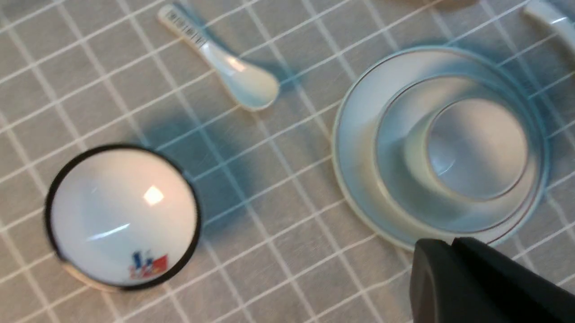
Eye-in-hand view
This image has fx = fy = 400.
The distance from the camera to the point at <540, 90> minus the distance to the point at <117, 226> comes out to 0.048 metres.
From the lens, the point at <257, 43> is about 0.359 metres away.
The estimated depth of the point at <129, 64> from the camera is 0.352 metres.
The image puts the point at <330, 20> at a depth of 0.363 metres.
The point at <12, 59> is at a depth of 0.348 metres.
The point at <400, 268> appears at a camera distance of 0.351 metres.
